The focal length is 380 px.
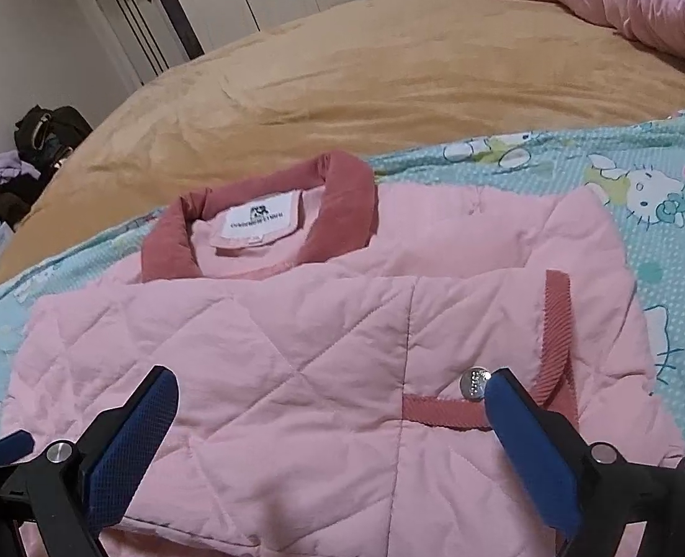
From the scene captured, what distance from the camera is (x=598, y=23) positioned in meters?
0.556

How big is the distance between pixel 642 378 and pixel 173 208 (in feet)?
1.349

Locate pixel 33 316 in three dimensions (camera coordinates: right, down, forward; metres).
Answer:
(-0.312, 0.042, 0.291)

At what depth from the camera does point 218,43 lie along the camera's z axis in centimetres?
200.4

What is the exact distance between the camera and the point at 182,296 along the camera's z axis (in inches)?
9.18

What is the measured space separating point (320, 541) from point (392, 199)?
0.829 feet

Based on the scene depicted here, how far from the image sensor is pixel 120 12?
6.574 feet

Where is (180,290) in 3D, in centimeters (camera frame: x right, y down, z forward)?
(-10.8, 0.8, 23.9)

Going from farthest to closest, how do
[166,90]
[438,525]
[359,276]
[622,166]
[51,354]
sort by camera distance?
1. [166,90]
2. [622,166]
3. [51,354]
4. [359,276]
5. [438,525]

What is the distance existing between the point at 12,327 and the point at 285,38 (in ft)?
3.512

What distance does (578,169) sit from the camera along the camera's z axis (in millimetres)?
299

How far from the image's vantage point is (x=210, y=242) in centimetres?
34.1

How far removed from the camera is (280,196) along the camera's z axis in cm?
36.1

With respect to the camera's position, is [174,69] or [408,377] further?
[174,69]

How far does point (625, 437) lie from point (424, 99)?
0.458m

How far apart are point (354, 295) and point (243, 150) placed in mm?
391

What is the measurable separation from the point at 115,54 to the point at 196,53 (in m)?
0.971

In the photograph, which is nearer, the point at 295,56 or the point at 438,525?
the point at 438,525

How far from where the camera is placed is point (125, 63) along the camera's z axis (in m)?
2.433

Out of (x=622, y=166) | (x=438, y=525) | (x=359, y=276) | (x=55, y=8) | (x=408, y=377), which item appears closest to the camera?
(x=438, y=525)

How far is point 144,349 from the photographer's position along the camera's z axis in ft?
0.690

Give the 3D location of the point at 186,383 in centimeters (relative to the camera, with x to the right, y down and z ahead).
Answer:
(-8.2, 5.6, 18.5)

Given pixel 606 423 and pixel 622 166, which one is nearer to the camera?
pixel 606 423
